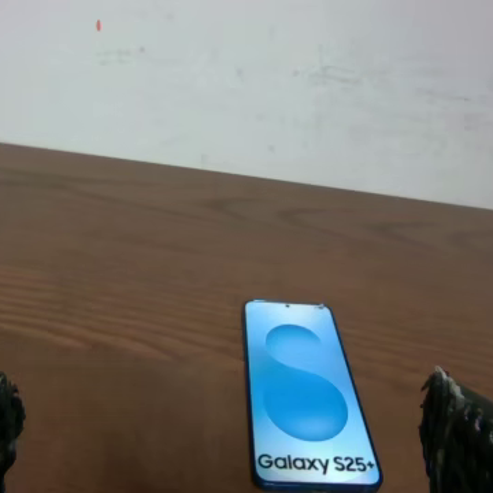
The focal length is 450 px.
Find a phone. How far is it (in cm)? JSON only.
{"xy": [312, 452], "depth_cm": 26.0}
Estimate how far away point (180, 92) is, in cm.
56.3
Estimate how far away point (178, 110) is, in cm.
57.5
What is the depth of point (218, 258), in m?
0.435
